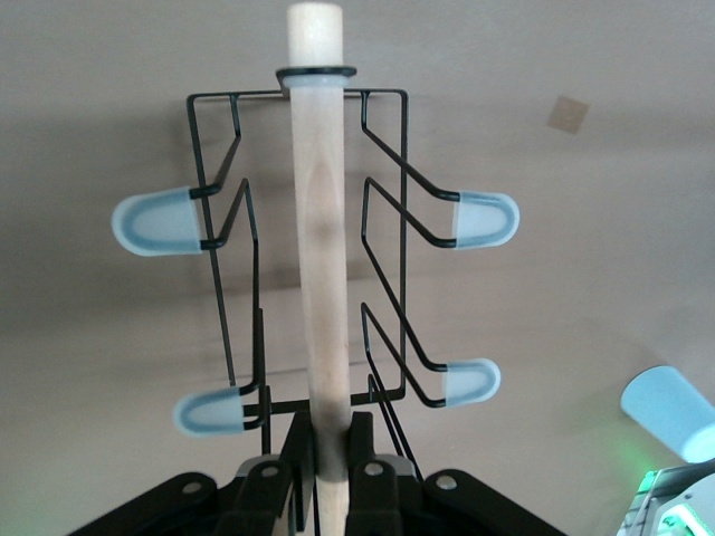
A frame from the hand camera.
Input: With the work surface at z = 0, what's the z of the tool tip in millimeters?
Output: I'd estimate 206mm.
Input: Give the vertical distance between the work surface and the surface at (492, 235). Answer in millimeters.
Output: Its height is 191mm.
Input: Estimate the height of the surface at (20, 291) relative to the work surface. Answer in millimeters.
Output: Its height is 0mm.
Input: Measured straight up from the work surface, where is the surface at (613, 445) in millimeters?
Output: It's 0mm up.
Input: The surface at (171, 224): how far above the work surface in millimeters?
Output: Its height is 192mm.
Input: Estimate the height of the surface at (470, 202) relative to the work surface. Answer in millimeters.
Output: Its height is 191mm.
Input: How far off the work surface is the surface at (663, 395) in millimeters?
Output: Its height is 32mm.
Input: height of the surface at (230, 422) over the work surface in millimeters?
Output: Its height is 205mm.
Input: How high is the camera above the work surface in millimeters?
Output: It's 323mm up.
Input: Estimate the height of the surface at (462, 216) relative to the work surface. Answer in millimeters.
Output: Its height is 191mm.
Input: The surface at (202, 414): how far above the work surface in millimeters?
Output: Its height is 204mm.
